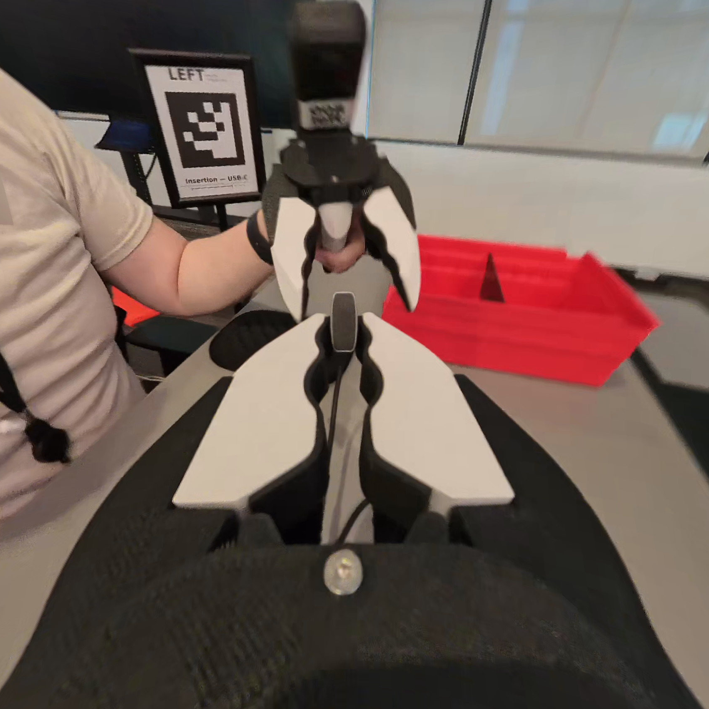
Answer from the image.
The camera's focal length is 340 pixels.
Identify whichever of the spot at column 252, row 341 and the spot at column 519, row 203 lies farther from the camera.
spot at column 519, row 203

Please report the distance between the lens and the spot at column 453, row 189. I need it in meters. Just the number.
2.54

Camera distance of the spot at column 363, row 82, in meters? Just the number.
2.29

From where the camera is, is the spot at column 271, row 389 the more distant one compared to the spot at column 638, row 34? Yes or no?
no

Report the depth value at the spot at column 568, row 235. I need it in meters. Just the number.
2.53

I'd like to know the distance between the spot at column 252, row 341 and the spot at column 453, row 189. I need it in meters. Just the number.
2.61

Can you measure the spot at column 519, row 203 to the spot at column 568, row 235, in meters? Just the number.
0.44

